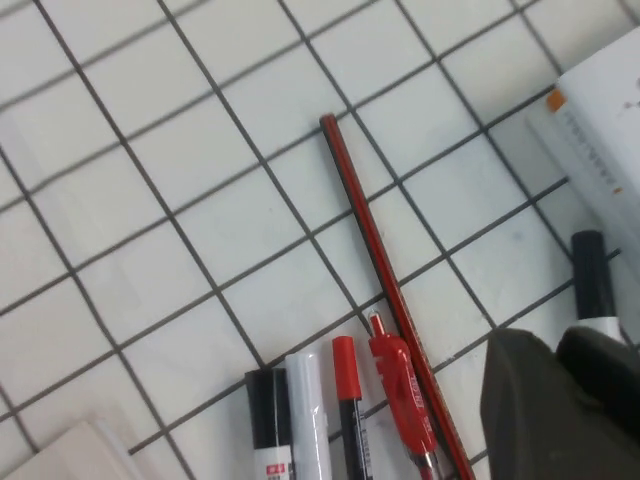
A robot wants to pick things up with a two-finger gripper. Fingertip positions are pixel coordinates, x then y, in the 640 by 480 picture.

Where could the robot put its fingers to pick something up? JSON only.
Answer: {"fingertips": [[544, 282], [627, 282]]}

